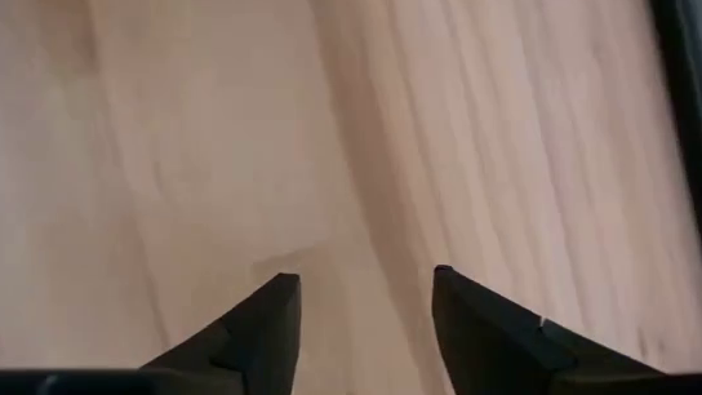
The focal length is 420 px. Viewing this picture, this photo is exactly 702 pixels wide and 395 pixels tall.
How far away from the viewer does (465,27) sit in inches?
10.57

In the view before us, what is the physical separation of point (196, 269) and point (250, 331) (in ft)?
0.466

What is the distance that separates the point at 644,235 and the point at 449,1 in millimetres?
222

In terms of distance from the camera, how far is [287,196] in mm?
217

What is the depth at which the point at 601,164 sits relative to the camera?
0.305 meters

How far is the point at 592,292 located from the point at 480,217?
106 mm

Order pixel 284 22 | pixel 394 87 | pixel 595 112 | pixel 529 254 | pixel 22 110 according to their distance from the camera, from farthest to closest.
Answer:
1. pixel 595 112
2. pixel 529 254
3. pixel 394 87
4. pixel 284 22
5. pixel 22 110

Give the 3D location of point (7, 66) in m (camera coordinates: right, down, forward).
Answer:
(-0.149, -0.057, 0.176)

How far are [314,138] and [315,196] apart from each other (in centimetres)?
3.1

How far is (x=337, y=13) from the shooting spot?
0.236m

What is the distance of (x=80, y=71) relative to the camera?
0.610 ft

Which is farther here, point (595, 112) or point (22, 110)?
point (595, 112)

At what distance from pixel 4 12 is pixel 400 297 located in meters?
0.233

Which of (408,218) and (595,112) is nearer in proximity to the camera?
(408,218)

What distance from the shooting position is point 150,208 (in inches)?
7.56

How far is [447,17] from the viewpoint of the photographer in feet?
0.866

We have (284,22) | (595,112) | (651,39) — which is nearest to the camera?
(284,22)

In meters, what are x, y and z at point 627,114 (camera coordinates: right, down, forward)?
(0.204, -0.061, 0.319)

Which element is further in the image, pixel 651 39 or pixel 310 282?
pixel 651 39

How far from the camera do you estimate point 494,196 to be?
0.876 feet

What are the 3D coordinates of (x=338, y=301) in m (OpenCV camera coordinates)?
(-0.007, 0.056, 0.223)

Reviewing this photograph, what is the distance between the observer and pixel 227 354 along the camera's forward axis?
61mm

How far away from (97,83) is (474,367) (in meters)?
0.196
